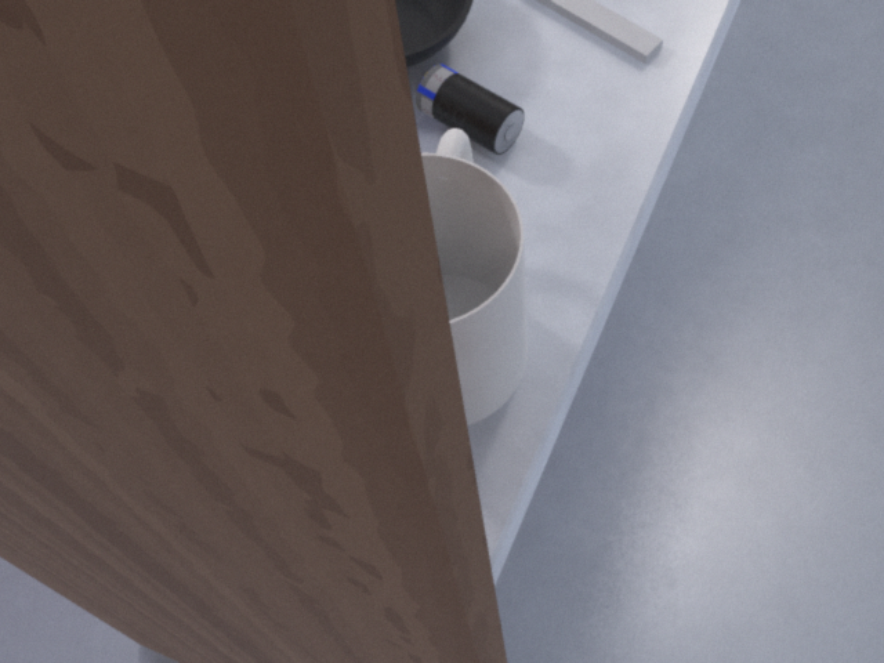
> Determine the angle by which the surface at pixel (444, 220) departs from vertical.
~0°.
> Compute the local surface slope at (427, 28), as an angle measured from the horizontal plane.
~1°.
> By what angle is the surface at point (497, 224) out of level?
~90°.
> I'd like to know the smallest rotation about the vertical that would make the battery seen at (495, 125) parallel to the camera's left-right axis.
~39°.
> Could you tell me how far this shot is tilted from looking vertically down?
~29°.
